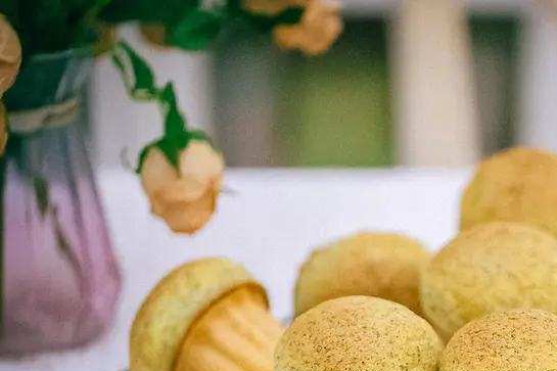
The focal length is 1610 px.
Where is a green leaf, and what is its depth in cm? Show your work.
Pixel: (173, 117)
Endpoints: (166, 84), (182, 147)
Size in pixels = √((182 − 166)² + (147 − 84)²) = 65 px
True size ≈ 3.0 cm
Depth = focal length × true size ÷ size in pixels = 1610 × 3.0 ÷ 65 = 74.3 cm
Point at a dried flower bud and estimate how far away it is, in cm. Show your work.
Pixel: (183, 185)
Endpoints: (172, 230), (197, 140)
Size in pixels = √((197 − 172)² + (230 − 140)²) = 93 px
True size ≈ 4.2 cm
Depth = focal length × true size ÷ size in pixels = 1610 × 4.2 ÷ 93 = 72.7 cm
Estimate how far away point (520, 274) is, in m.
0.719
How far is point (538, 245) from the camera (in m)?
0.734
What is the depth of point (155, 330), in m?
0.727
